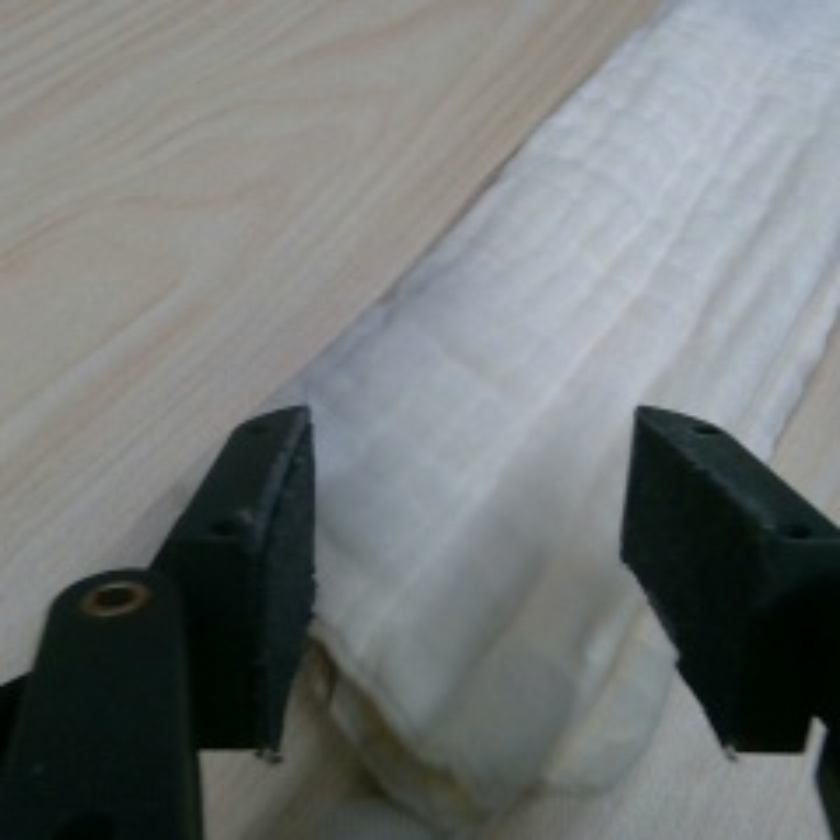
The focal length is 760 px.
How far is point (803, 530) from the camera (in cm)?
7.1
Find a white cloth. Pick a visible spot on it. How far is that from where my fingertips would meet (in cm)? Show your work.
Where the fingertips would meet: at (471, 470), depth: about 11.4 cm
White cloth: at (635, 281), depth: about 16.2 cm
Forward = object depth - fingertip depth = 16.2 - 11.4 = 4.8 cm
Right of the fingertips: about 3.9 cm
Down from the fingertips: about -3.7 cm
Distance = sqrt(forward^2 + right^2 + down^2) = sqrt(4.8^2 + 3.9^2 + (-3.7)^2) = 7.2 cm
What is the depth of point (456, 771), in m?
0.112
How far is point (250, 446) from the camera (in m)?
0.090
